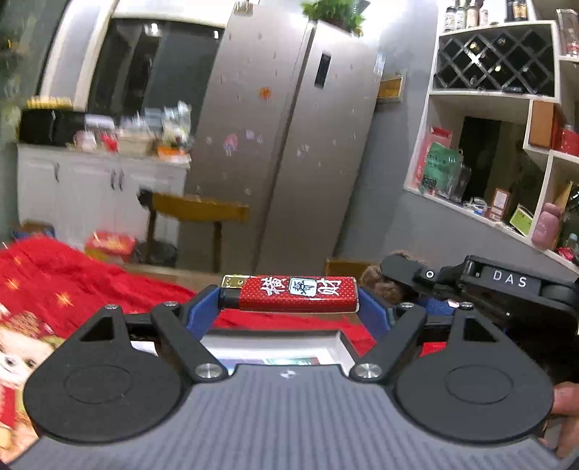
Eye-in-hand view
the depth at the spot at pixel (258, 24)?
(a) 36.6 feet (b) 3.5 feet (c) 7.6 feet (d) 16.7 feet
=> b
Along the viewing direction, how far away is the spot at pixel (434, 64)?
(a) 3.4 feet (b) 1.8 feet
=> a
the depth at the spot at pixel (248, 134)?
(a) 1.4 feet (b) 2.4 feet (c) 7.2 feet (d) 4.2 feet
=> d
How far off is the spot at pixel (140, 39) from whoever took this picture?
(a) 5.0 feet (b) 10.0 feet
=> a
How far away does the spot at pixel (271, 140) sit from the point where this was shot?
(a) 4.3 feet (b) 2.0 feet
=> a
Which of the spot at pixel (318, 212) or the spot at pixel (390, 337) is the shorter distance from the camera?
(a) the spot at pixel (390, 337) (b) the spot at pixel (318, 212)
=> a
